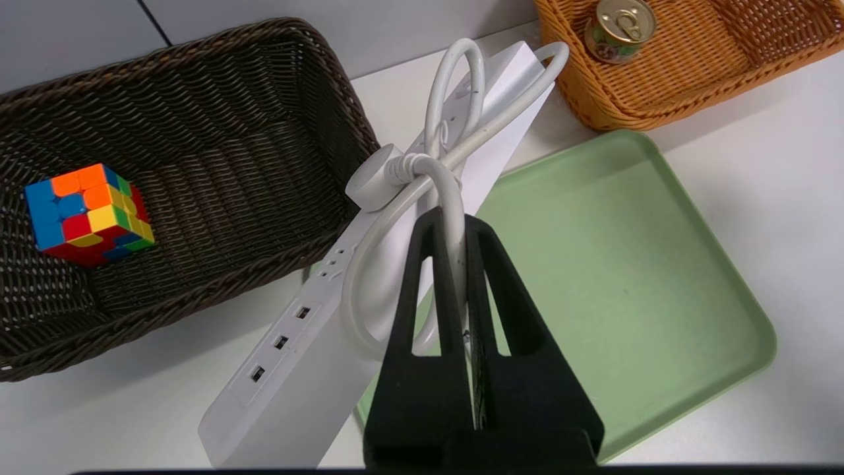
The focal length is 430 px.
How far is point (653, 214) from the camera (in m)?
0.439
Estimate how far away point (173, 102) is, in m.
0.357
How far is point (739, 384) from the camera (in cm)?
38.8
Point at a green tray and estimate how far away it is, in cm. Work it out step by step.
Pixel: (657, 322)
Edge pixels: (565, 151), (693, 408)
Size in pixels = sqrt((693 - 565)**2 + (408 - 151)**2) = 287 px
Real size ~ 27.4 cm
Depth = focal length * real size / size in pixels = 430 * 27.4 / 287 = 41.1 cm
